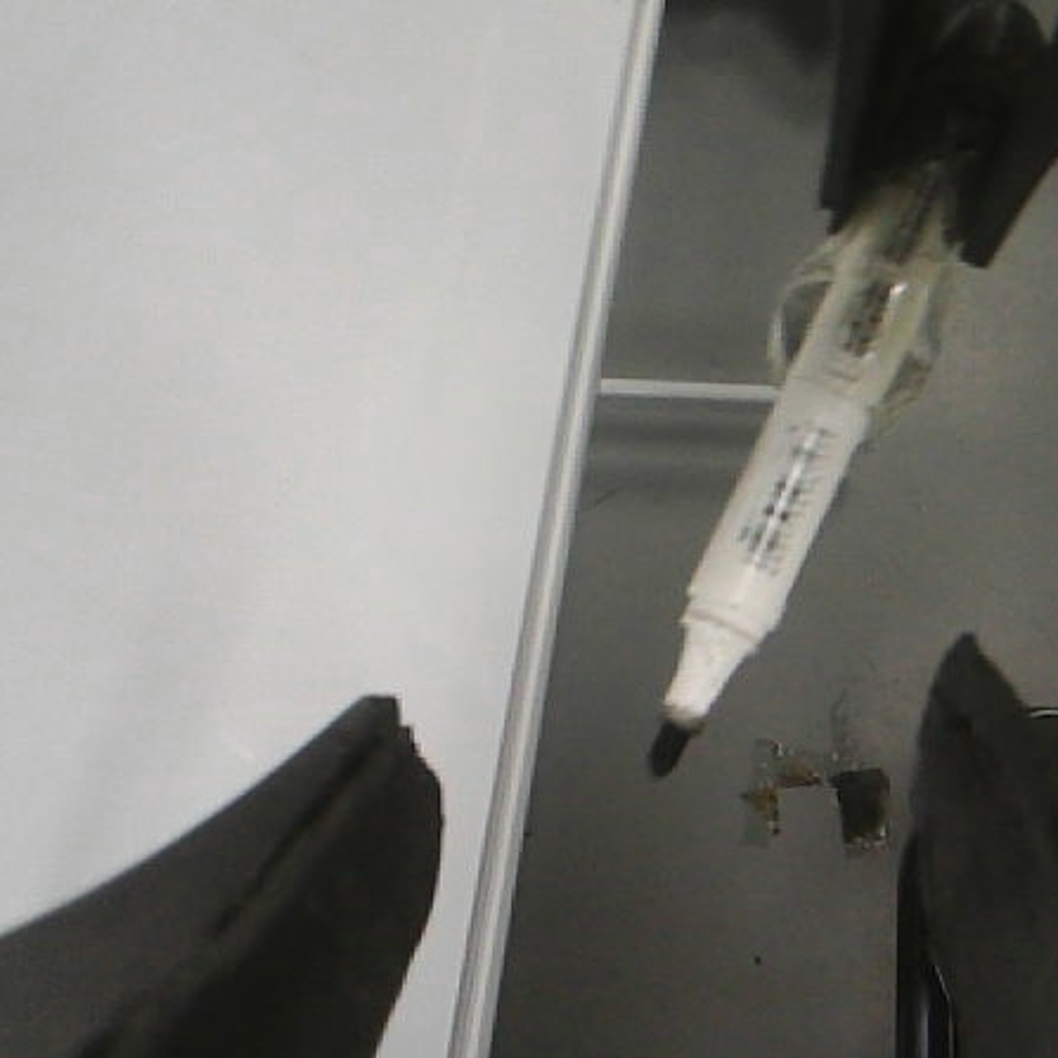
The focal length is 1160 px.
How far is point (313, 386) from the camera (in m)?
0.39
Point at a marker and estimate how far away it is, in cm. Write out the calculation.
Position in the image: (865, 356)
Edge pixels: (728, 680), (935, 161)
Size in pixels = √((935 − 728)² + (680 − 161)²) = 559 px
True size ≈ 8.9 cm
Distance from the camera = focal length × true size ÷ size in pixels = 1160 × 8.9 ÷ 559 = 18.5 cm
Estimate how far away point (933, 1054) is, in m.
0.93
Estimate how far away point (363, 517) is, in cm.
39.9
